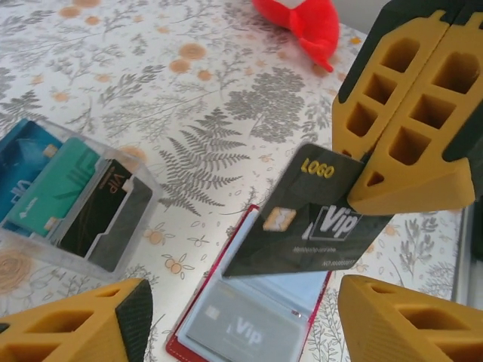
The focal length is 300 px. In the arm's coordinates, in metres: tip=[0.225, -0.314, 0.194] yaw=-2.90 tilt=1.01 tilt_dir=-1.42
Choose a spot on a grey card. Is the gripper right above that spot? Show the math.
Grey card: at (241, 328)
Where the gripper would land: (214, 338)
Offset right in the picture ≈ 0.024 m
Offset up in the picture ≈ 0.008 m
Picture right, in the arm's axes = (cos(yaw), sin(yaw)) = (cos(-2.90), sin(-2.90)) = (-0.971, -0.239)
Picture up, in the arm's axes = (-sin(yaw), cos(yaw)) = (0.239, -0.971)
Move = offset right × picture right + offset up × picture up = 0.024 × (-0.971, -0.239) + 0.008 × (0.239, -0.971) = (-0.021, -0.014) m
New position = tip + move = (0.225, -0.314) + (-0.021, -0.014) = (0.204, -0.328) m
Distance to move = √((-0.021)² + (-0.014)²) = 0.025 m
Lined up (within 0.02 m)? 0.025 ≥ 0.02, so no
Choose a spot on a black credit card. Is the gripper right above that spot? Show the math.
Black credit card: at (302, 219)
Where the gripper would land: (214, 338)
Offset right in the picture ≈ 0.019 m
Offset up in the picture ≈ 0.023 m
Picture right, in the arm's axes = (cos(yaw), sin(yaw)) = (cos(-2.90), sin(-2.90)) = (-0.971, -0.239)
Picture up, in the arm's axes = (-sin(yaw), cos(yaw)) = (0.239, -0.971)
Move = offset right × picture right + offset up × picture up = 0.019 × (-0.971, -0.239) + 0.023 × (0.239, -0.971) = (-0.013, -0.027) m
New position = tip + move = (0.225, -0.314) + (-0.013, -0.027) = (0.212, -0.341) m
Distance to move = √((-0.013)² + (-0.027)²) = 0.030 m
Lined up (within 0.02 m)? 0.030 ≥ 0.02, so no
